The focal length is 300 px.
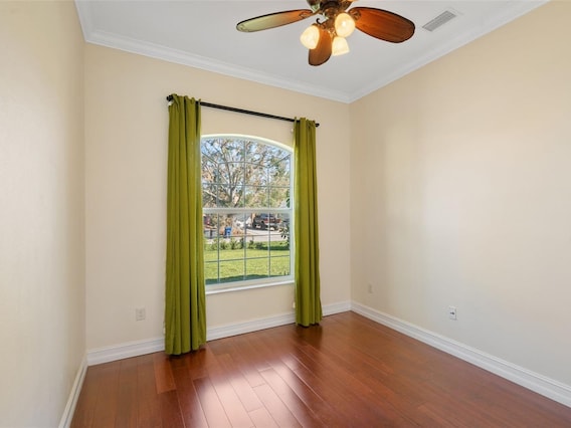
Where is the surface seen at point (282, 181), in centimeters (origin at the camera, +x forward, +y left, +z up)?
(368, 2, 40)

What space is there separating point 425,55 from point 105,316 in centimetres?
386

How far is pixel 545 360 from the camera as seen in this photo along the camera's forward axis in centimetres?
208

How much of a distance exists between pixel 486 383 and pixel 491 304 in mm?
596

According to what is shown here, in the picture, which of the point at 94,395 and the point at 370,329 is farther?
the point at 370,329

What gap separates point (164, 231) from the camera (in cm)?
291

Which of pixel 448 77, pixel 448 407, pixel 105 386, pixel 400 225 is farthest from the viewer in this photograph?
pixel 400 225

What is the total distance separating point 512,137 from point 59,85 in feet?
10.2

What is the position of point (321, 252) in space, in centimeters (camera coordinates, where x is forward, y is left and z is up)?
(377, -46, -49)

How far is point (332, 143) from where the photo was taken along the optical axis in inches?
153

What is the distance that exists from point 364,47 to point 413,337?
293 centimetres

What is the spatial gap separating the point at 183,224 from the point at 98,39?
1.75m

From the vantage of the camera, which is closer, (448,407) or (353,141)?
(448,407)

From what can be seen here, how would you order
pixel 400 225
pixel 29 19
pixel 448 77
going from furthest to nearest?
pixel 400 225 > pixel 448 77 > pixel 29 19

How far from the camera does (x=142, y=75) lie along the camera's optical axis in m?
2.85

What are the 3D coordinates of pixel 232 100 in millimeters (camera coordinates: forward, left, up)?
(3247, 562, 1219)

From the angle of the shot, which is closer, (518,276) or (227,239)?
(518,276)

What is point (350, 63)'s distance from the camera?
3112 millimetres

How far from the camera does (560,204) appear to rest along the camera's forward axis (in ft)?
6.55

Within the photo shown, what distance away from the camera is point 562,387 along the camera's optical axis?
6.52 ft

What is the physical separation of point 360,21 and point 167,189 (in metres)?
2.11

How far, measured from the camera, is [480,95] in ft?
8.14

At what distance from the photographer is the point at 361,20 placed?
1.84 meters
